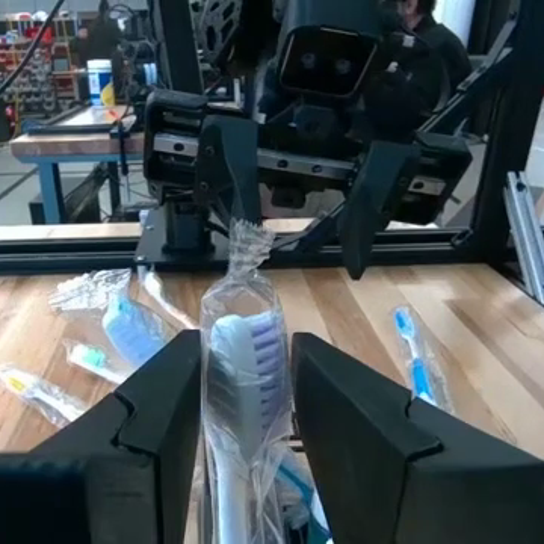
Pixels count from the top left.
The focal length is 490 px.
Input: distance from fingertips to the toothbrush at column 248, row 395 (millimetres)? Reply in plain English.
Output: About 8 mm from the toothbrush at column 248, row 395.
